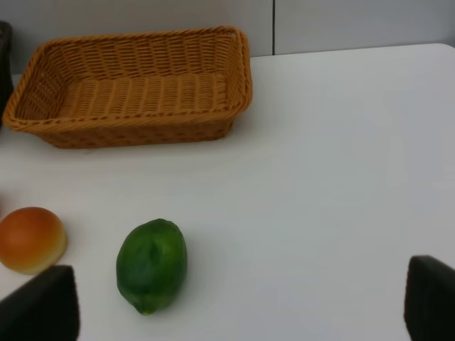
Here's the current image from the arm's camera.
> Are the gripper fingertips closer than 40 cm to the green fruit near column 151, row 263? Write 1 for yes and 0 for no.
1
